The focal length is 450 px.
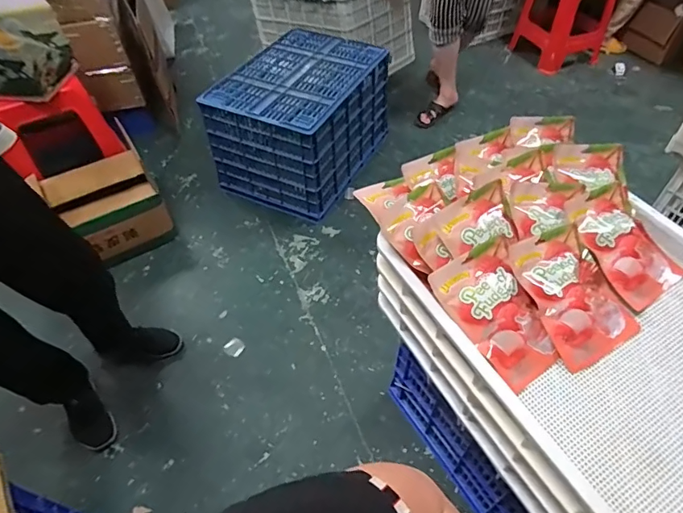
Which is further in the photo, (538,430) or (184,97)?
(184,97)

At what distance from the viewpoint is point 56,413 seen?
122.8cm

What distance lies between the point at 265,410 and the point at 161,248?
719mm

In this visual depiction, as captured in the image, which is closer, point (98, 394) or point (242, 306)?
point (98, 394)

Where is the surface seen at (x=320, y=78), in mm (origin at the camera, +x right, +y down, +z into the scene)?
(-76, -646, 1639)

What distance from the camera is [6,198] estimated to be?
0.753 meters

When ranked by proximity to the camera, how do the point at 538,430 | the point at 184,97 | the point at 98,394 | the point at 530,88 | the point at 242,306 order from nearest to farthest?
the point at 538,430, the point at 98,394, the point at 242,306, the point at 530,88, the point at 184,97

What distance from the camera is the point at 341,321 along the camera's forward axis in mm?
1473

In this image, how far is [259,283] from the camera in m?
1.563

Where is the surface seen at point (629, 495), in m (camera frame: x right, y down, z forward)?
(0.380, 0.315, 0.570)

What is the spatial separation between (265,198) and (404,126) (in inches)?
34.42

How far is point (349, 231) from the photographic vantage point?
5.667ft

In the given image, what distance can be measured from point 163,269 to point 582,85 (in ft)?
7.875

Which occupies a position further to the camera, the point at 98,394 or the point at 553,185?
the point at 98,394

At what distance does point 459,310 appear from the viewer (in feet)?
2.262

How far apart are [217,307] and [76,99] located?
31.42 inches

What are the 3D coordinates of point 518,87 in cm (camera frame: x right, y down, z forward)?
(91.8, -87.6, 227.5)

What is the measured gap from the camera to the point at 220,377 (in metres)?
1.357

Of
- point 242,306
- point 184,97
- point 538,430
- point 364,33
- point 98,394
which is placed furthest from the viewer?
point 184,97

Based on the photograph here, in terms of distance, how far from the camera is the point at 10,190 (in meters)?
0.754

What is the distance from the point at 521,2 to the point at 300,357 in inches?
90.98

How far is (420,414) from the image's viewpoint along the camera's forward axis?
1.168m

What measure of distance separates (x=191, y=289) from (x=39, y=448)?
1.903ft
